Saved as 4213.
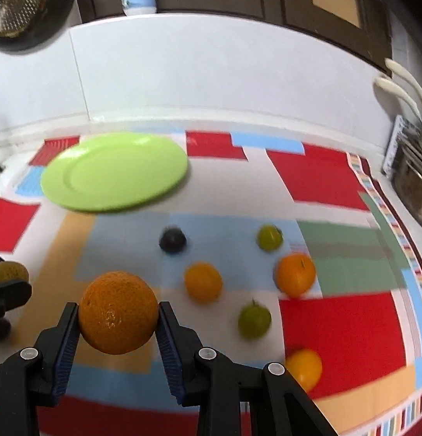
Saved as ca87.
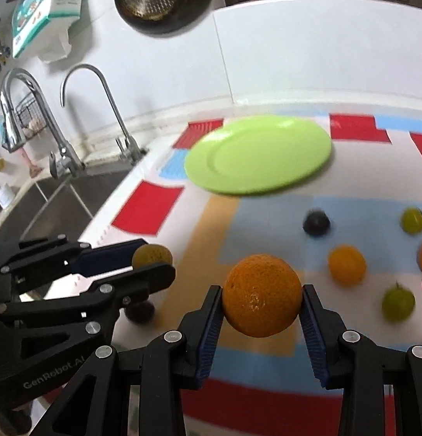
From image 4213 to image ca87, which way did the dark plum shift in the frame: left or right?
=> Right
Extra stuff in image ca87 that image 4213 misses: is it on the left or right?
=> Left
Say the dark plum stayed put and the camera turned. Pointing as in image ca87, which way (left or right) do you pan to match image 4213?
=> Right
